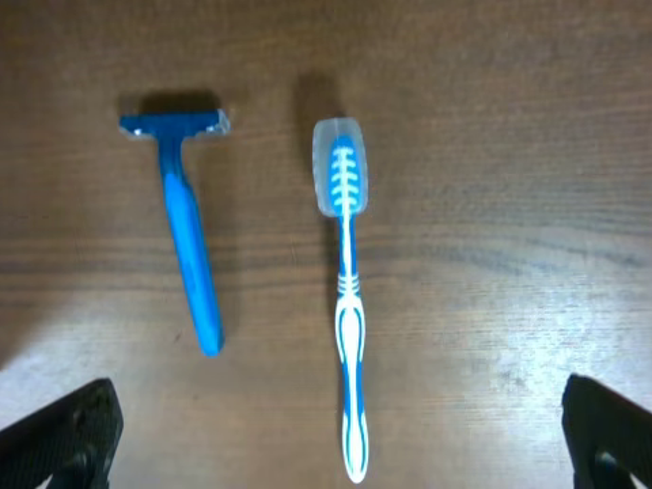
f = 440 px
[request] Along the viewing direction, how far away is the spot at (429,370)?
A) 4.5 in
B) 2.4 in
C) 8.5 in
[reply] C
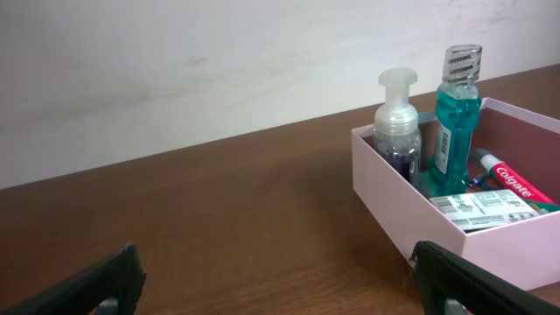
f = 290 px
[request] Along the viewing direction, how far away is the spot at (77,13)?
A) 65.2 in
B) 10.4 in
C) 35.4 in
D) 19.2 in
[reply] D
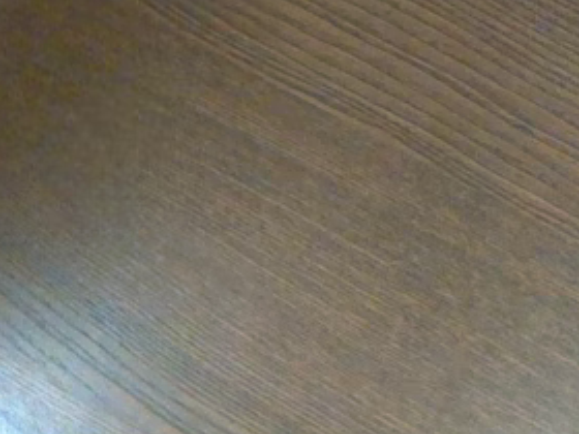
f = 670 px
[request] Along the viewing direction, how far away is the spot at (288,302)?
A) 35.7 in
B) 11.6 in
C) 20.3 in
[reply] B
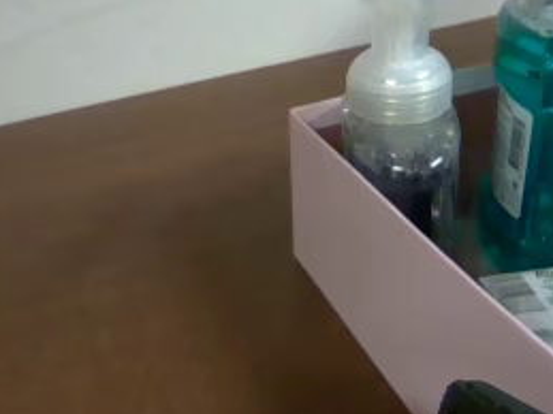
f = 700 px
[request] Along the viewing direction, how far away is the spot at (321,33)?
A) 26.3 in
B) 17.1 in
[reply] A
